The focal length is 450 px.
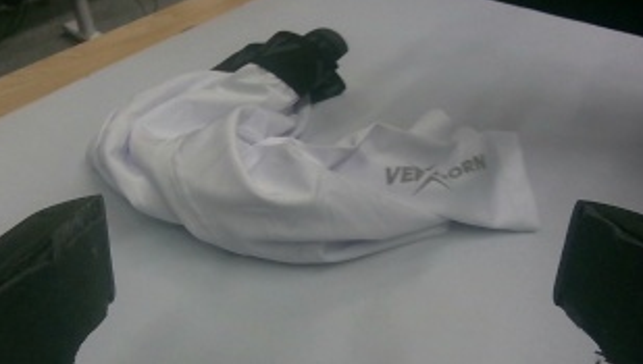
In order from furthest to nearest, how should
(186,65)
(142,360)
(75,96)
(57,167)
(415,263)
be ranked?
(186,65) > (75,96) > (57,167) > (415,263) > (142,360)

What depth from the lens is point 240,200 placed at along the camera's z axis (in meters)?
0.220

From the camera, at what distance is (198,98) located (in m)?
0.290

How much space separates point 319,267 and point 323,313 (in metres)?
0.029

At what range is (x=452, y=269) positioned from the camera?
0.256 metres

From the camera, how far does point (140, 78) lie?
380 millimetres

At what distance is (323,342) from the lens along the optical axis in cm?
21.7

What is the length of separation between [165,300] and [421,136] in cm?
17.0

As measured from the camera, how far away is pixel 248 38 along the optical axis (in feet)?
1.459

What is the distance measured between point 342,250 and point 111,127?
153 mm

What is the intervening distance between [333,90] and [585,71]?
9.72 inches

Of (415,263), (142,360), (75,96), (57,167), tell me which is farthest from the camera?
(75,96)

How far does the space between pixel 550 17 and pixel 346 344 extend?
473 mm

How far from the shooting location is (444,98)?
385mm

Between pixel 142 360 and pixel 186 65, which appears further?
pixel 186 65

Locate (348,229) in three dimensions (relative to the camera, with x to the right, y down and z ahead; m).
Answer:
(0.014, 0.025, 0.234)

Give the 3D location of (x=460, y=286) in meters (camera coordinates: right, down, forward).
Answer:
(0.075, 0.057, 0.248)

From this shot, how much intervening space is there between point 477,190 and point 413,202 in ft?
0.144

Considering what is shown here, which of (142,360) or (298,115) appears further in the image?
(298,115)

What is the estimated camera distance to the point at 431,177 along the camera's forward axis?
0.257 meters

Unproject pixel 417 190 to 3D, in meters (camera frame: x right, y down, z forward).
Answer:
(0.052, 0.005, 0.253)

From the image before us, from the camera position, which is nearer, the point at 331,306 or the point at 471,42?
the point at 331,306

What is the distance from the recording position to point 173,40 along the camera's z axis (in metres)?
0.435
